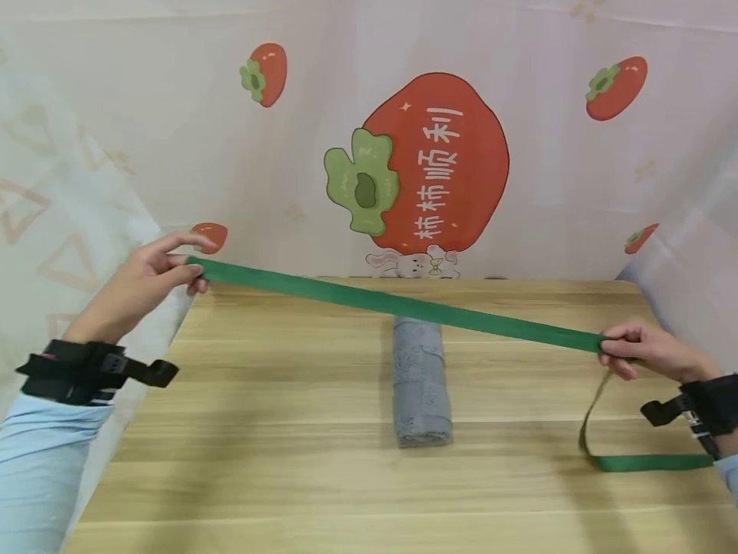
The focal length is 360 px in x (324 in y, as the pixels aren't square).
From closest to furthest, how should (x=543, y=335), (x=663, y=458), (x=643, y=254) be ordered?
(x=543, y=335) → (x=663, y=458) → (x=643, y=254)

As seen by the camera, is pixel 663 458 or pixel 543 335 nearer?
pixel 543 335

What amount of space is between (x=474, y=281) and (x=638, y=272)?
0.374 m

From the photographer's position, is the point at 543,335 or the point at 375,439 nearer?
the point at 543,335

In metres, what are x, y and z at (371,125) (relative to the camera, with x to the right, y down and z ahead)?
(0.005, -0.246, 0.537)

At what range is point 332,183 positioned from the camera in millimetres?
643

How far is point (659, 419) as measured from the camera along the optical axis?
38.8 centimetres

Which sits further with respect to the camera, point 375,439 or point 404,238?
point 404,238

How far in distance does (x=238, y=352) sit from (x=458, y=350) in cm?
42.8

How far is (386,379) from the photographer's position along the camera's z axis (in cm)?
66.7

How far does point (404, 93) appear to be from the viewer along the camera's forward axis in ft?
1.658

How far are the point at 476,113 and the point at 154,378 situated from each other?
0.544 metres

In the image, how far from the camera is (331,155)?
1.971ft

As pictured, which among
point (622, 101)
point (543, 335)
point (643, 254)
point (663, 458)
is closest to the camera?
point (543, 335)

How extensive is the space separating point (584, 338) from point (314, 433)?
1.505ft

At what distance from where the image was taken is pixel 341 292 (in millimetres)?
414

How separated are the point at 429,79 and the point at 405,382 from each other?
50.2 centimetres

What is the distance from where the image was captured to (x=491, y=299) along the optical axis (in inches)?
31.19

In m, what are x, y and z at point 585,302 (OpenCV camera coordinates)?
(0.498, 0.065, 0.767)

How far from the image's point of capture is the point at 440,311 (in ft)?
1.341

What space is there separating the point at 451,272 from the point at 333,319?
0.286 meters

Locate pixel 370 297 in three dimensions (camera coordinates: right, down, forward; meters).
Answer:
(0.003, 0.026, 0.413)

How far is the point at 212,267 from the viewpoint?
431mm
